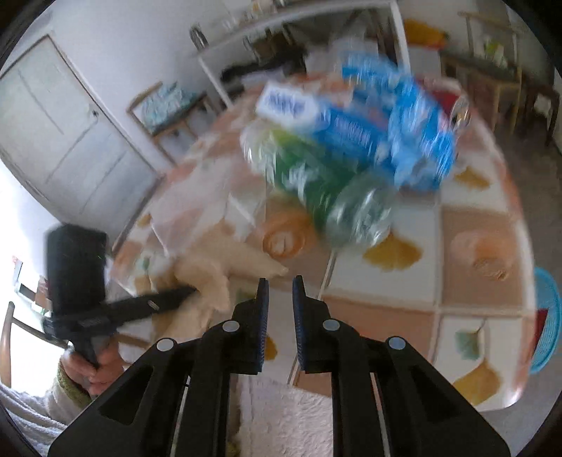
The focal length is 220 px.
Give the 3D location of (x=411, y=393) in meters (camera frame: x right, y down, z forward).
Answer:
(0.039, 0.047, 0.041)

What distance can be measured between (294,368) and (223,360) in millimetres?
105

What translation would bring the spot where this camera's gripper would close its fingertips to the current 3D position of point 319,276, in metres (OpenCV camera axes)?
(0.034, 0.001, 0.050)

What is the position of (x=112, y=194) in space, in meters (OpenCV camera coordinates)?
(-1.333, -0.303, 1.351)

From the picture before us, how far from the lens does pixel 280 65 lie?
40.03 inches

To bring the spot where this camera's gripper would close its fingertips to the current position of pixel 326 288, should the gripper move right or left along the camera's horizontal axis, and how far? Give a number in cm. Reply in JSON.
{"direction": "right", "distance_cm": 3.9}

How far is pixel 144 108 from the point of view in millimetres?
1127

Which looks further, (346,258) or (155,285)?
(155,285)

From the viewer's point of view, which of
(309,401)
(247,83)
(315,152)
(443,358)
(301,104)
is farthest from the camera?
(247,83)

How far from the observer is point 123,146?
133.2 centimetres

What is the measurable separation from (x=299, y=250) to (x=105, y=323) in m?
0.18

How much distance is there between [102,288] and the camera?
0.17 metres

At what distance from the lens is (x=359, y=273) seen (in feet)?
0.55

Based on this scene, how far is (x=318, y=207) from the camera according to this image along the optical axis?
15.1cm

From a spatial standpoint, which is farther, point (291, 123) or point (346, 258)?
point (291, 123)

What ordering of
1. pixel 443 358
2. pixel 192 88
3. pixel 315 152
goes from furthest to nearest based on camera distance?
pixel 192 88 → pixel 315 152 → pixel 443 358

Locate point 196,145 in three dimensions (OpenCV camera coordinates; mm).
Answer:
(-196, -209, 465)

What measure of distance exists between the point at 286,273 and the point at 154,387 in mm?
154

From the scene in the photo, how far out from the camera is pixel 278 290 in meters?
0.18

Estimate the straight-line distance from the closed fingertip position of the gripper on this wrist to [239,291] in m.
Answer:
0.08

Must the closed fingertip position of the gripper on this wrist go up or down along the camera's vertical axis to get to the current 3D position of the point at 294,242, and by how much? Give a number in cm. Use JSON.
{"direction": "up", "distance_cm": 2.6}

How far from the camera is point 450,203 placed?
0.16 metres

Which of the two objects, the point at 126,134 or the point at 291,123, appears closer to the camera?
the point at 291,123

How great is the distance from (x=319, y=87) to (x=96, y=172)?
5.544ft

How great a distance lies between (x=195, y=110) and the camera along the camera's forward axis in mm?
1188

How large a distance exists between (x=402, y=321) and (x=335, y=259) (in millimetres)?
78
